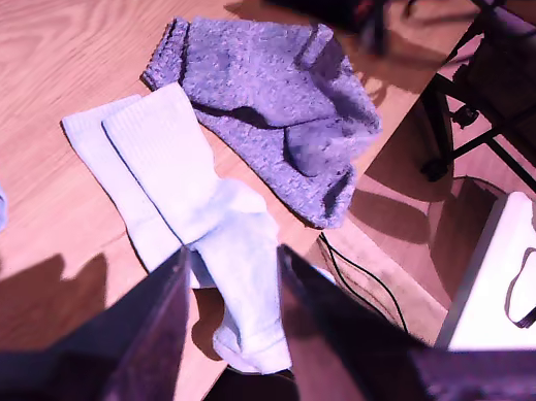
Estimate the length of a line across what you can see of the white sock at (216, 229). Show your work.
Physical size ≈ 21.3 cm
Edge pixels: (149, 95), (286, 367)
Size in pixels = √((286 - 149)² + (367 - 95)²) = 305 px
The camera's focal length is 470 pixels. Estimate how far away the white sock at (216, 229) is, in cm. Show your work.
Depth = focal length × physical size / size in pixels = 470 × 21.3 / 305 = 32.8 cm
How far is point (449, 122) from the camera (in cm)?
189.9
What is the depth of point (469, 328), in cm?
42.1
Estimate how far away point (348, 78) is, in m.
0.381
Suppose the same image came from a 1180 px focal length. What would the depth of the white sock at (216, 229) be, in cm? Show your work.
Depth = focal length × physical size / size in pixels = 1180 × 21.3 / 305 = 82.4 cm
